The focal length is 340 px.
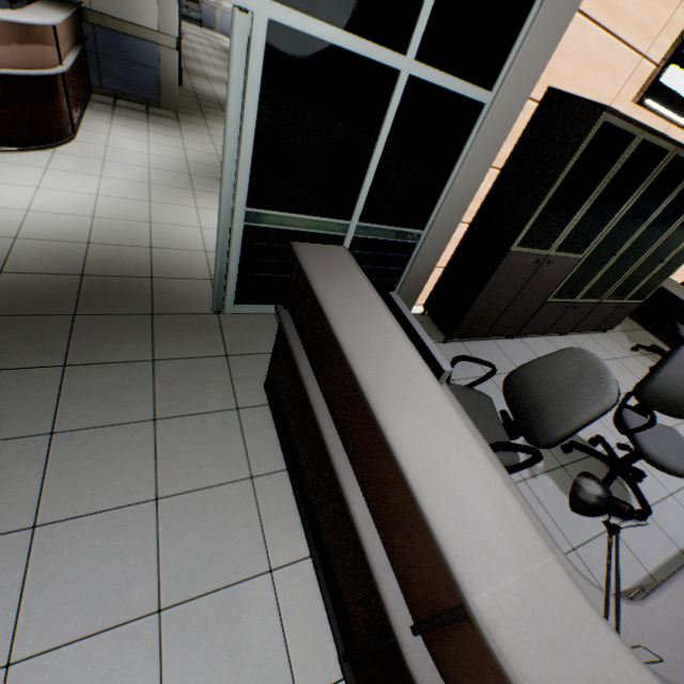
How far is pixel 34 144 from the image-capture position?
3.99 metres

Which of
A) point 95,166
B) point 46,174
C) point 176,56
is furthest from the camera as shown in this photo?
point 176,56

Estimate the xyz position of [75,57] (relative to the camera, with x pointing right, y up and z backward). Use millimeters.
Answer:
(-3533, 3774, -4531)

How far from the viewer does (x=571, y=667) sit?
755 millimetres

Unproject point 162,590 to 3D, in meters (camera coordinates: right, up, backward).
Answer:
(-0.82, -1.14, -1.56)

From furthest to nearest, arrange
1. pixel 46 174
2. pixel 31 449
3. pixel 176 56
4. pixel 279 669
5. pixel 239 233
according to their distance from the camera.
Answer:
pixel 176 56
pixel 46 174
pixel 239 233
pixel 31 449
pixel 279 669

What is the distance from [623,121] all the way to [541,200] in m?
0.65

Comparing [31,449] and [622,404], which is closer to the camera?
[31,449]

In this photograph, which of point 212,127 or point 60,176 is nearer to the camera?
point 60,176

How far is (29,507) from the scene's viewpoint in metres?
1.63

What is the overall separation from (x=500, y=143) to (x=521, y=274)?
114cm

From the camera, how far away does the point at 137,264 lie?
3.12 metres

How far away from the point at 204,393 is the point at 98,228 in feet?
7.41

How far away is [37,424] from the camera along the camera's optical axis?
6.25ft

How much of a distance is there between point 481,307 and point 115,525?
10.7 ft

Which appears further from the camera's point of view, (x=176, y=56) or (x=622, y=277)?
(x=176, y=56)

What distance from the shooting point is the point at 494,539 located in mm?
919

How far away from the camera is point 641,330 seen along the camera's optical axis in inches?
224

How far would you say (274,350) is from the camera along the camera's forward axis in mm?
2285

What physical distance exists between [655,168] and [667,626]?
3239mm

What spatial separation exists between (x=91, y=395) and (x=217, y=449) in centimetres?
85

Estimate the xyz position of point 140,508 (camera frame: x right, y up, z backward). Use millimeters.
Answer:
(-1041, -858, -1767)

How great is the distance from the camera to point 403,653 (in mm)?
1031
